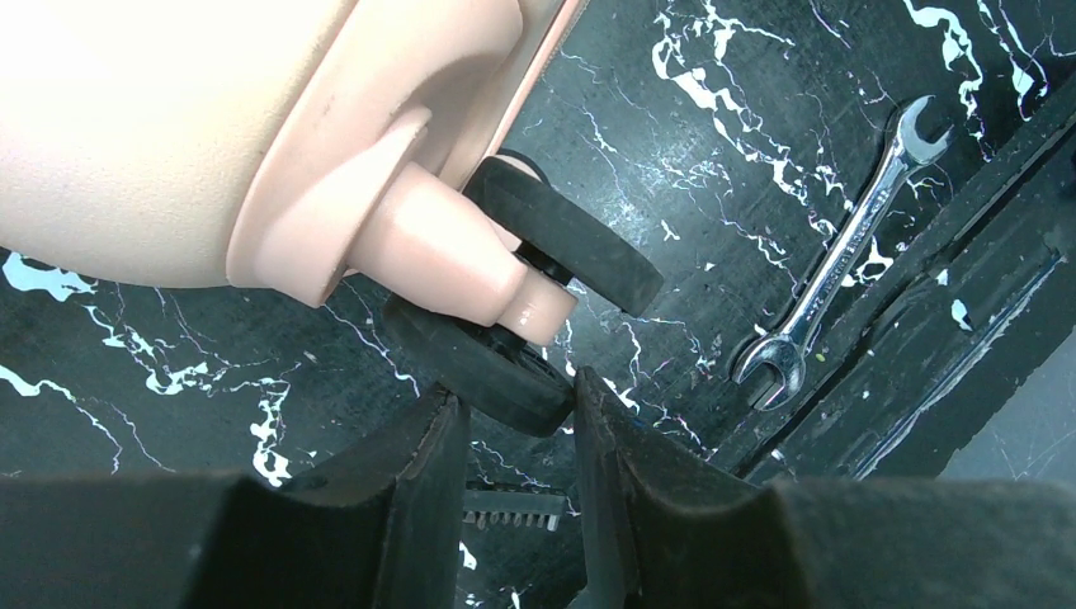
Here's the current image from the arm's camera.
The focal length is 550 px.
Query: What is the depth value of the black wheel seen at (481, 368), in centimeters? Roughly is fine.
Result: 12 centimeters
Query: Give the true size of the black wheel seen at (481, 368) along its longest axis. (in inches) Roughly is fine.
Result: 2 inches
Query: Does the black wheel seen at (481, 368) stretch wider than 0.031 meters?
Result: No
